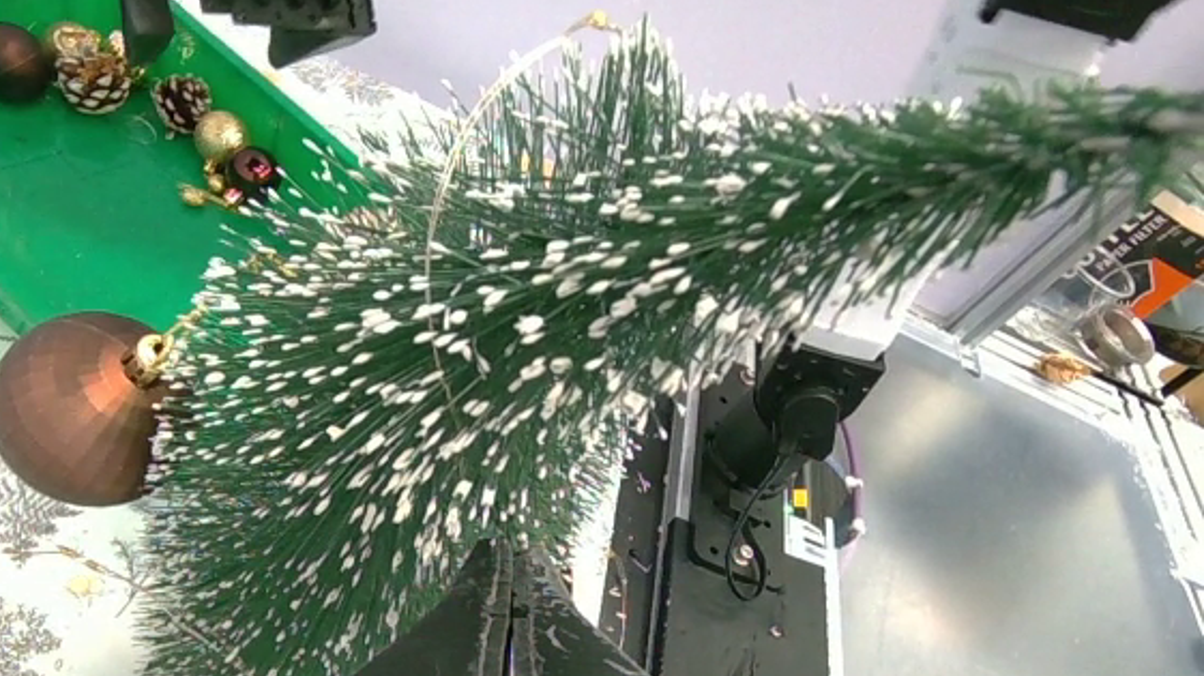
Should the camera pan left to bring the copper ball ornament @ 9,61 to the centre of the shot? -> yes
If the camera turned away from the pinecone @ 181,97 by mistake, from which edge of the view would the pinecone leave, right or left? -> left
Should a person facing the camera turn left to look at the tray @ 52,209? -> no
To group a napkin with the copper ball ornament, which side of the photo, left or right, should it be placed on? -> left
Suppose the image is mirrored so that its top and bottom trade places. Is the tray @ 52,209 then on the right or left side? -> left
